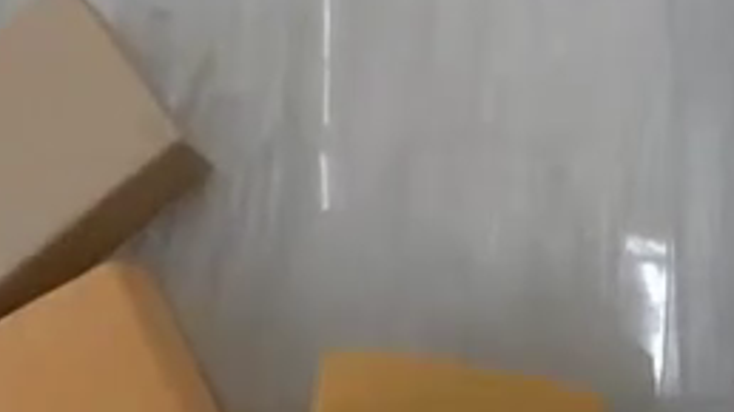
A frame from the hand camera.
Question: How far does pixel [667, 325] lie from the point of view of this shot, in millimeters? Answer in JSON.
Answer: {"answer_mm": 123}

Question: How far off is pixel [120, 274] from whoever took this picture, in millimeters? Answer in JSON.
Answer: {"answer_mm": 119}

Question: Report the depth value at pixel [226, 166]. Answer in millimeters. Answer in JSON.
Answer: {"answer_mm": 135}

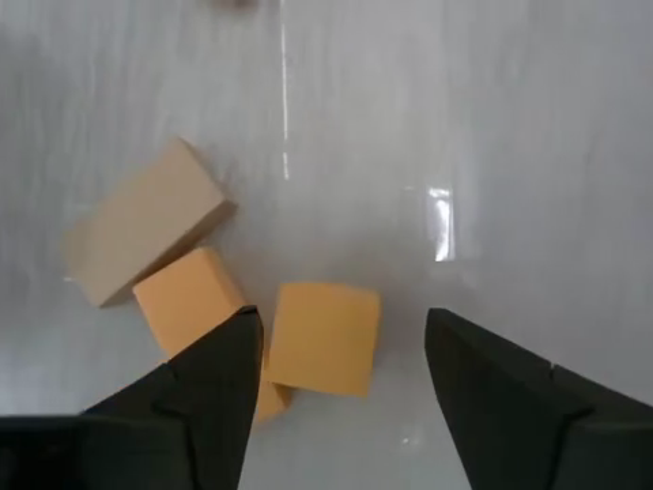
Question: How far does pixel [221, 452] lie from the point of view of this shot, in millimeters? Answer in JSON.
Answer: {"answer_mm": 71}

Question: How far off is pixel [18, 331] from whoever took this picture, in millimeters? Answer in JSON.
Answer: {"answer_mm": 170}

Question: Report the depth value at pixel [121, 38]. Answer in millimeters. Answer in JSON.
Answer: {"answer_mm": 168}

